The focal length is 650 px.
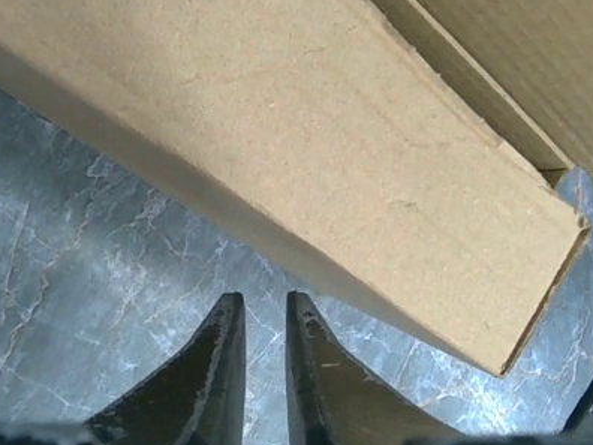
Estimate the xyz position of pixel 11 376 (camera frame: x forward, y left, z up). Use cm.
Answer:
(18.8, 8.5, -4.6)

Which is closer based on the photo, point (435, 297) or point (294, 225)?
point (294, 225)

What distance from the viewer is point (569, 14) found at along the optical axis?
14.2 centimetres

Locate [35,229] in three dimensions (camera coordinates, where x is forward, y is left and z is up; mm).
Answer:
(192, 79, -2)

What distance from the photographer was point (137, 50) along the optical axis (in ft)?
0.383

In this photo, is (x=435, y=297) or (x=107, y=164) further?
(x=107, y=164)

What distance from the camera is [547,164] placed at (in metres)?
0.185

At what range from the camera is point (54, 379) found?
0.640ft

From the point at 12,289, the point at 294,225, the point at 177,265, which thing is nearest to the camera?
the point at 294,225

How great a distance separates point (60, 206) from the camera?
0.196 m

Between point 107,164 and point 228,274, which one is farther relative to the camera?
point 228,274

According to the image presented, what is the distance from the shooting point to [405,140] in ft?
0.474

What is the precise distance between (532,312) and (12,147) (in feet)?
0.507

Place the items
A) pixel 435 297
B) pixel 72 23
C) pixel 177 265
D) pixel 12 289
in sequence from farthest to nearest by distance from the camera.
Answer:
pixel 177 265
pixel 12 289
pixel 435 297
pixel 72 23

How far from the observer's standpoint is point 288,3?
0.129 m

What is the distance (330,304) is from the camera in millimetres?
253

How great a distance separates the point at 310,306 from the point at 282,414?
0.121 metres

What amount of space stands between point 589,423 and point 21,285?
11.69 inches

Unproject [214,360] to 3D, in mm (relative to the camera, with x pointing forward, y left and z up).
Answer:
(100, 13, -21)

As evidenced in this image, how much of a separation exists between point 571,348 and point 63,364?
256 mm

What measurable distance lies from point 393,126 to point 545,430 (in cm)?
24.5

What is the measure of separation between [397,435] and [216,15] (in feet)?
0.279

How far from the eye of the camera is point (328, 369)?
0.317ft
